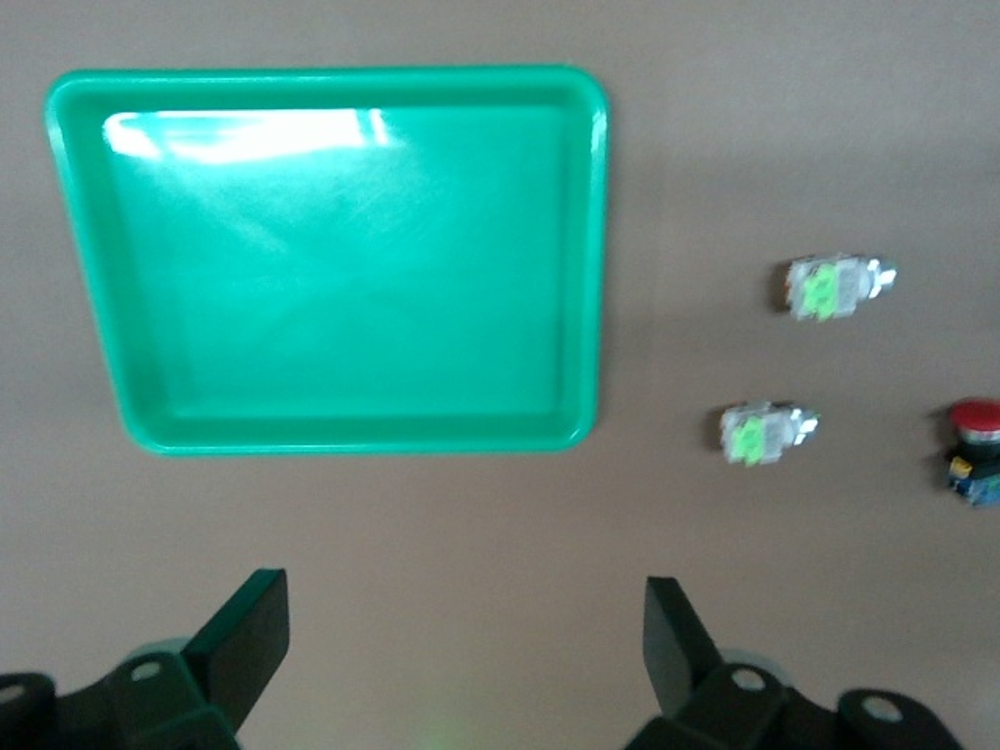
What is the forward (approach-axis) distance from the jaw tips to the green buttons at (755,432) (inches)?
Roughly 10.9in ahead of the tips.
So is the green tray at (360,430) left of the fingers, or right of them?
Left, that's it.
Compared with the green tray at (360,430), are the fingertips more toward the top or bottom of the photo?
The fingertips are closer to the bottom edge than the green tray at (360,430).
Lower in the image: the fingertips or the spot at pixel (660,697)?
The spot at pixel (660,697) is lower in the image.
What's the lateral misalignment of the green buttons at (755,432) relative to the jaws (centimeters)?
19.2cm right.
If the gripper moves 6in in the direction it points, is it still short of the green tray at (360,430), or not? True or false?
True
